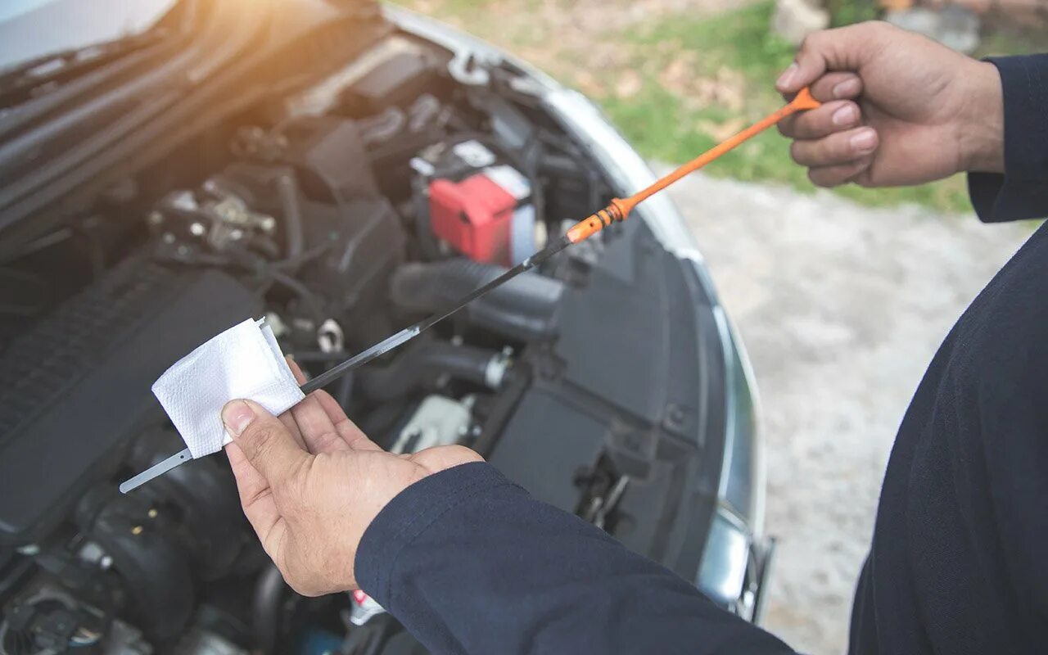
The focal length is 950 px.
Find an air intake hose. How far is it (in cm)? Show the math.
Pixel: (490, 310)
Opposite edges: (393, 277), (554, 313)
Size in pixels = sqrt((554 - 393)^2 + (313 - 277)^2) = 165 px
Physical size: about 20.6 cm
Depth = focal length * physical size / size in pixels = 950 * 20.6 / 165 = 118.6 cm
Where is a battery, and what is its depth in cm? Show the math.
Pixel: (483, 208)
Opposite edges: (452, 153), (519, 262)
Size in pixels = sqrt((519 - 452)^2 + (262 - 153)^2) = 128 px
Physical size: about 17.9 cm
Depth = focal length * physical size / size in pixels = 950 * 17.9 / 128 = 132.9 cm
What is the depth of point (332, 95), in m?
1.55
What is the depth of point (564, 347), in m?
1.15
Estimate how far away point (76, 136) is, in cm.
108.3
